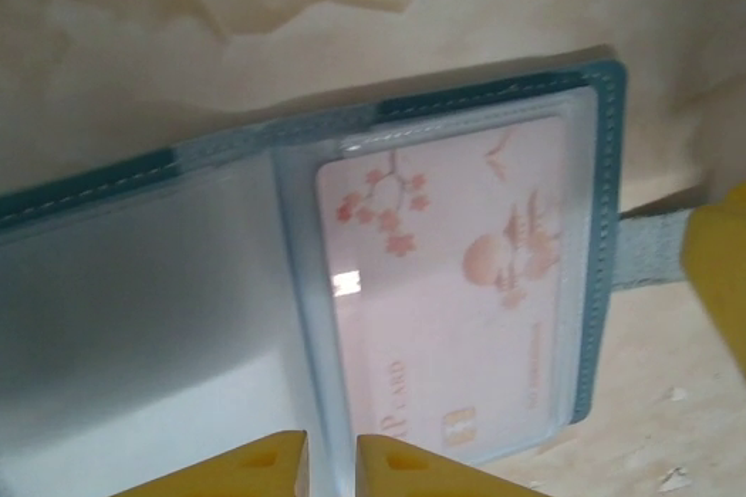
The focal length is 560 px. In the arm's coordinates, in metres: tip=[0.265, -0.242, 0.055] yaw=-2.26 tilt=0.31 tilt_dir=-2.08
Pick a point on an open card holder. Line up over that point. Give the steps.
Open card holder: at (27, 202)
Spot straight below the gripper: (283, 345)
Error right in the image ≈ -0.047 m
Error up in the image ≈ 0.036 m
Image right, in the arm's axes = (cos(yaw), sin(yaw)) = (cos(-2.26), sin(-2.26)) = (-0.636, -0.772)
Image up, in the arm's axes = (-sin(yaw), cos(yaw)) = (0.772, -0.636)
Move = error right × image right + error up × image up = -0.047 × (-0.636, -0.772) + 0.036 × (0.772, -0.636) = (0.058, 0.013) m
Goal = tip + move = (0.265, -0.242) + (0.058, 0.013) = (0.323, -0.229) m
Length of the move = √(0.058² + 0.013²) = 0.059 m
Lined up already (within 0.02 m)? 0.059 ≥ 0.02, so no
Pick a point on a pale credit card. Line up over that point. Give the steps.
Pale credit card: at (452, 294)
Spot straight below the gripper: (283, 345)
Error right in the image ≈ 0.037 m
Error up in the image ≈ 0.012 m
Image right, in the arm's axes = (cos(yaw), sin(yaw)) = (cos(-2.26), sin(-2.26)) = (-0.636, -0.772)
Image up, in the arm's axes = (-sin(yaw), cos(yaw)) = (0.772, -0.636)
Move = error right × image right + error up × image up = 0.037 × (-0.636, -0.772) + 0.012 × (0.772, -0.636) = (-0.014, -0.036) m
Goal = tip + move = (0.265, -0.242) + (-0.014, -0.036) = (0.251, -0.278) m
Length of the move = √((-0.014)² + (-0.036)²) = 0.039 m
Lined up already (within 0.02 m)? 0.039 ≥ 0.02, so no
